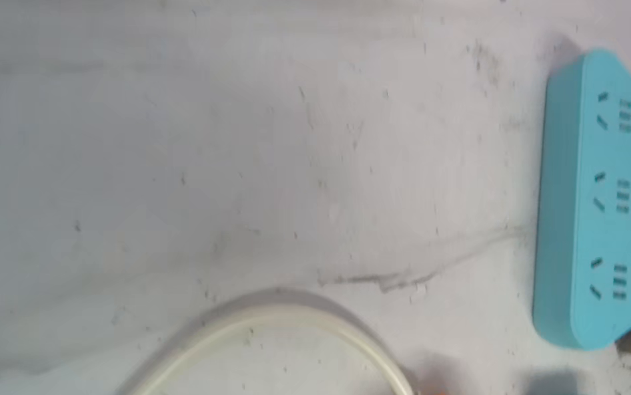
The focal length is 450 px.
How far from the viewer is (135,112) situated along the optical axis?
0.608 feet

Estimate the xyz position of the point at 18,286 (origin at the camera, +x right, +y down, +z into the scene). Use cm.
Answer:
(-9.9, 2.9, 16.5)

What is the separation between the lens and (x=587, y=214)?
21.3 cm

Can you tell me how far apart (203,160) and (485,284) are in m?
0.15

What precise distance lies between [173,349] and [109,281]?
3.3 cm

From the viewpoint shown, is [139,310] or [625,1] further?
[625,1]

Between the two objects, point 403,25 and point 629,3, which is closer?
point 403,25

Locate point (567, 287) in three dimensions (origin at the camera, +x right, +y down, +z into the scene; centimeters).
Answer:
(12.5, 4.1, 20.6)

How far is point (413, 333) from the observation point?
20.8 centimetres

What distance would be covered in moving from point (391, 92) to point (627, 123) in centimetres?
13.1

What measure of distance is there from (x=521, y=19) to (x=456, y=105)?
0.07 metres

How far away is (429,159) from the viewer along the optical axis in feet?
0.73

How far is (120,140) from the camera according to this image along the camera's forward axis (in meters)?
0.18

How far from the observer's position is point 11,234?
0.549ft

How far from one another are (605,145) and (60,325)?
25.6cm

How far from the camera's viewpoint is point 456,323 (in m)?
0.21

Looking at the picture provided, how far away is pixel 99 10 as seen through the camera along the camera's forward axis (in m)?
0.19

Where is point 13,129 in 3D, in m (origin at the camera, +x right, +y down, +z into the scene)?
(-0.103, -0.021, 0.173)

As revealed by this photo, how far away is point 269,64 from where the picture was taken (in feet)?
0.67

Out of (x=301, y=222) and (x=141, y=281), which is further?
(x=301, y=222)

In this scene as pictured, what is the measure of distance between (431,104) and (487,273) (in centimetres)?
8.7

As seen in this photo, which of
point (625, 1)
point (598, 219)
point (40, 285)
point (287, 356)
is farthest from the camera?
point (625, 1)

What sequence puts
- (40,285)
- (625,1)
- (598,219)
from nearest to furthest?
1. (40,285)
2. (598,219)
3. (625,1)
